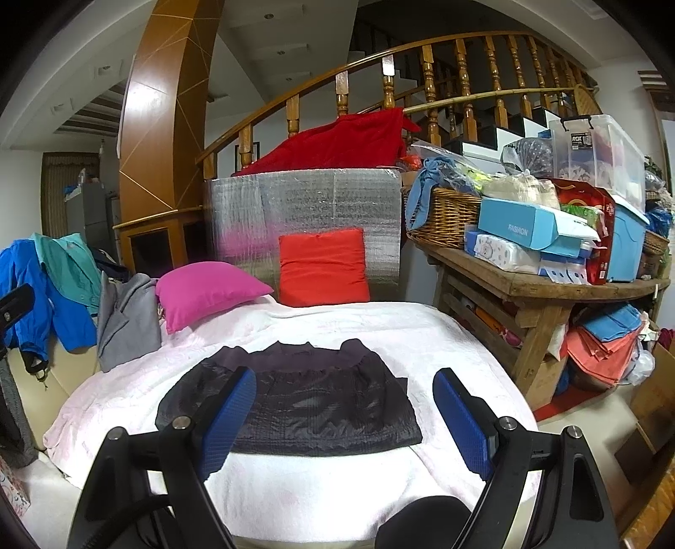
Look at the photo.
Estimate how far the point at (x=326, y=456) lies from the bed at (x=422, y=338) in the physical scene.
47.8 cm
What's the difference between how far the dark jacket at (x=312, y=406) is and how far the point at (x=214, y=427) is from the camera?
35.3 cm
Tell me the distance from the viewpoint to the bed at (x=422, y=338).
74.6 cm
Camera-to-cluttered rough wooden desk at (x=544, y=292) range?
50.4 cm
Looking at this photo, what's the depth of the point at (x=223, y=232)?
116.4 cm
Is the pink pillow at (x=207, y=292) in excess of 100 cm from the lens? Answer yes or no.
no
